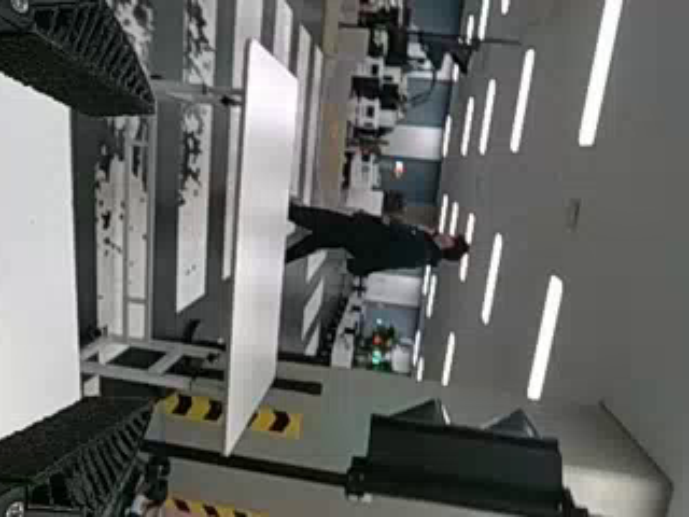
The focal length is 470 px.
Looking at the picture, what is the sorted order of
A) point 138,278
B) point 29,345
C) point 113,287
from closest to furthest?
point 29,345 < point 113,287 < point 138,278

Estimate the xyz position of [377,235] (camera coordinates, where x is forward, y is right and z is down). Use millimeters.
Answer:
(4185, 293, -202)

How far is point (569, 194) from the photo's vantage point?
4.20m

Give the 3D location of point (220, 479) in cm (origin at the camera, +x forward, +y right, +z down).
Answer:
(263.7, -70.8, 126.2)

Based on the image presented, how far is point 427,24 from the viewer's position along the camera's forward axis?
32.388 feet

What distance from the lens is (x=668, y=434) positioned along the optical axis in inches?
97.07

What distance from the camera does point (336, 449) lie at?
8.291 feet

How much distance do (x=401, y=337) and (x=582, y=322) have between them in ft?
27.40

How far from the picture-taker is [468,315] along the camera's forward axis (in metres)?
7.49

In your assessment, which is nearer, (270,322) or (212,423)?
(270,322)

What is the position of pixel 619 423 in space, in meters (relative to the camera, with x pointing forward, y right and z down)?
(2.918, 1.691, 1.018)

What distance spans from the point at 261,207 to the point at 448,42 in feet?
17.98

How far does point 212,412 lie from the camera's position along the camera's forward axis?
2.57m

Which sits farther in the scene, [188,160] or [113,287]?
[188,160]

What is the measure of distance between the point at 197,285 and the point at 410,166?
341.68 inches

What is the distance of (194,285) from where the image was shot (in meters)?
2.83

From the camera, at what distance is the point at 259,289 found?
5.058 ft

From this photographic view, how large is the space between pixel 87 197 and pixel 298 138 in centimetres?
362.6

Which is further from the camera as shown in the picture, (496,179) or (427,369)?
(427,369)

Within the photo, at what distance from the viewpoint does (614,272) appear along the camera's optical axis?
3.23m

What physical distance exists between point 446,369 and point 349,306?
12.299ft

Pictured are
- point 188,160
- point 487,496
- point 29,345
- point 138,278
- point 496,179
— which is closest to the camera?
point 29,345

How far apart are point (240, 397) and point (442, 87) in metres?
10.36
